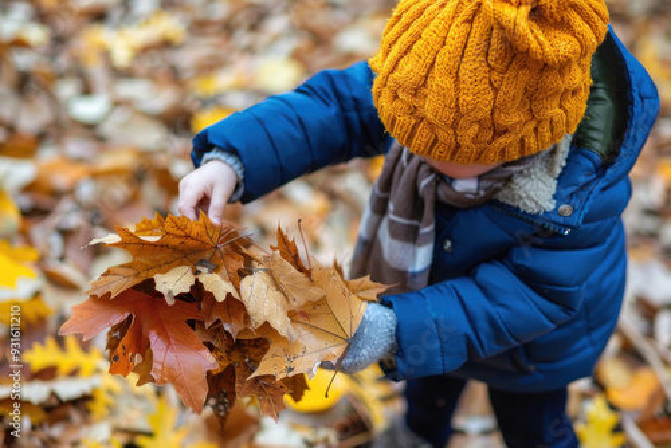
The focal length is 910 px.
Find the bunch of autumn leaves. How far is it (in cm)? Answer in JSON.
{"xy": [220, 313], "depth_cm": 76.7}
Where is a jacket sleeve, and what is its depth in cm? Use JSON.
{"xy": [494, 306], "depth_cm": 84.8}
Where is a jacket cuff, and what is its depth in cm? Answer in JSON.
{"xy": [414, 338], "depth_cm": 83.6}
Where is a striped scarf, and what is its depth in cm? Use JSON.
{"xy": [414, 216], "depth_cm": 92.7}
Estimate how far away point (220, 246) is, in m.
0.79
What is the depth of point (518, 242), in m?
0.87
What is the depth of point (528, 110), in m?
0.78
